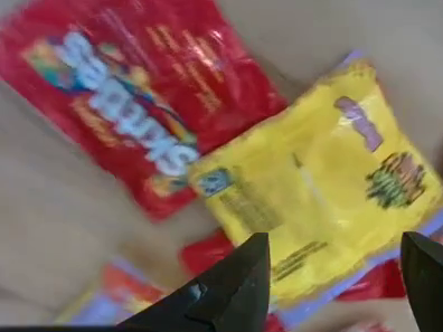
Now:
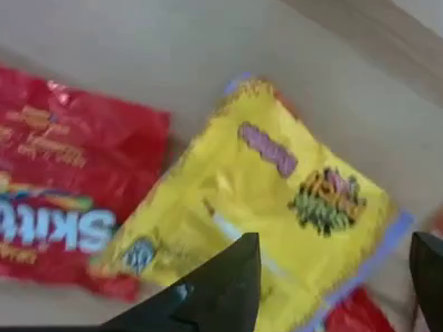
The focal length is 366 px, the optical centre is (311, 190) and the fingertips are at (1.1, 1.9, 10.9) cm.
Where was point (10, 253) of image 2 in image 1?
[96, 128]
